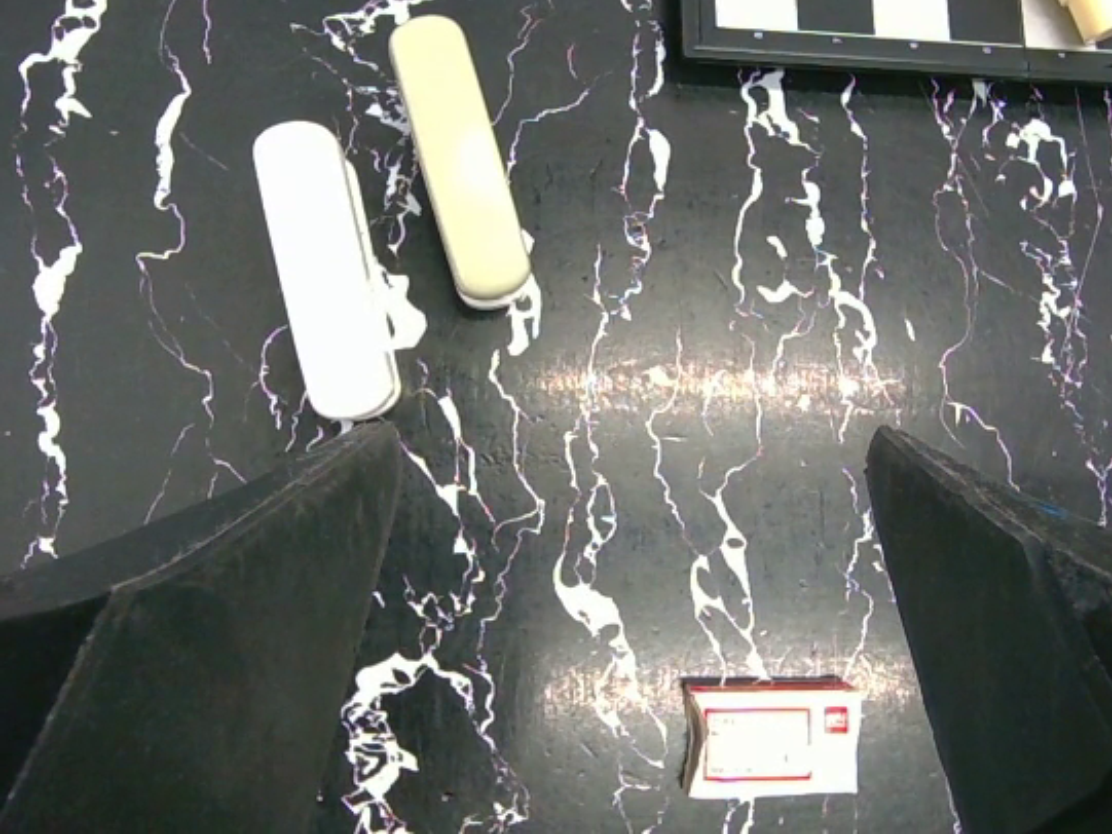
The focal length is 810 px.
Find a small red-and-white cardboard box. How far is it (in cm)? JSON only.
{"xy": [765, 736], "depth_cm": 30.9}
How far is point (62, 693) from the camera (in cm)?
6.3
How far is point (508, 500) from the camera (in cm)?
31.8
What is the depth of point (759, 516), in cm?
33.3
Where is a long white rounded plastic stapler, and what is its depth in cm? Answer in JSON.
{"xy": [459, 155], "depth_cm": 28.9}
